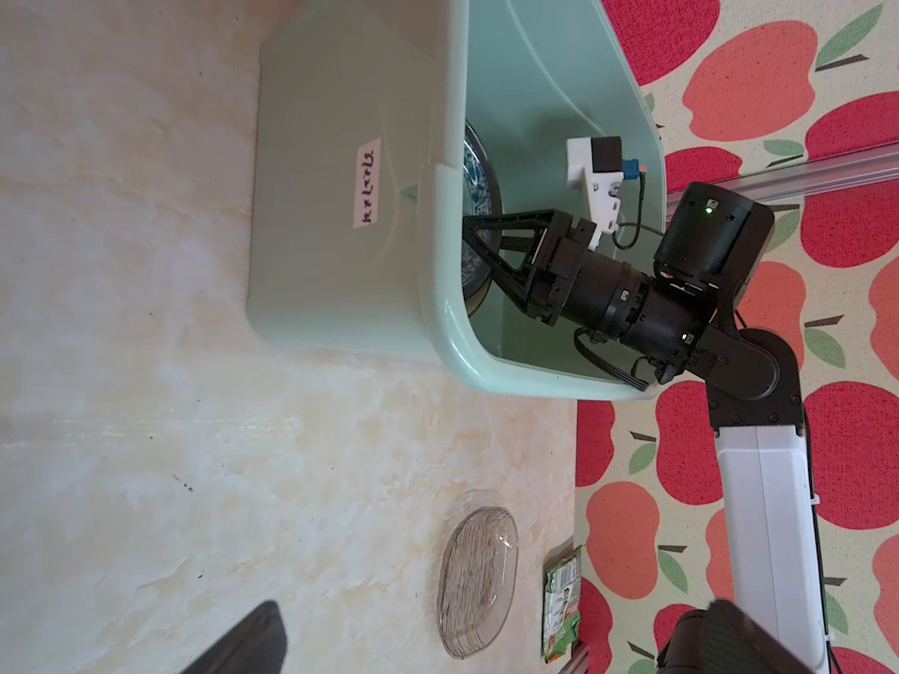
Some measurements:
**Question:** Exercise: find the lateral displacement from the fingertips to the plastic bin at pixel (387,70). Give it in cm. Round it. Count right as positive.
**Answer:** -5

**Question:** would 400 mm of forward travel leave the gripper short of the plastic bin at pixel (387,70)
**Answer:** no

